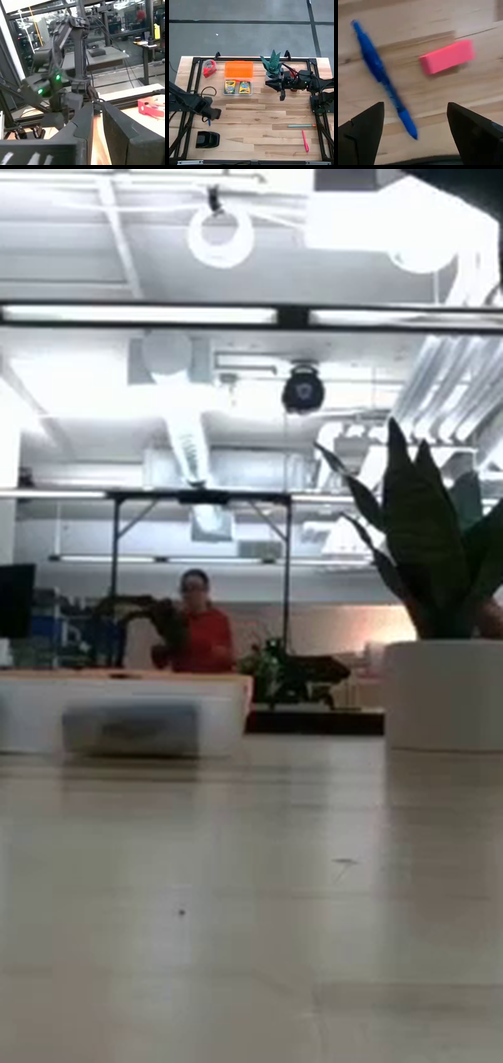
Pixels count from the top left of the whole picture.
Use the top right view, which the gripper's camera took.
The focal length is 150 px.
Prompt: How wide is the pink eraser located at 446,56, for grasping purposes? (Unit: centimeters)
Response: 2.2 cm

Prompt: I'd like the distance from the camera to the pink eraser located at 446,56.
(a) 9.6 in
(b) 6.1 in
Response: (b) 6.1 in

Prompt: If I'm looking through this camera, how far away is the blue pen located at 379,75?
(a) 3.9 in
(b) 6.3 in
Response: (b) 6.3 in

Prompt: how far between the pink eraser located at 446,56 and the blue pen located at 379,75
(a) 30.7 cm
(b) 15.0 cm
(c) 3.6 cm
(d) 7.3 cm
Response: (d) 7.3 cm

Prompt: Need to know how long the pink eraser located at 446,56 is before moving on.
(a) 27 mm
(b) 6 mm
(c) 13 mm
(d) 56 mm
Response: (d) 56 mm

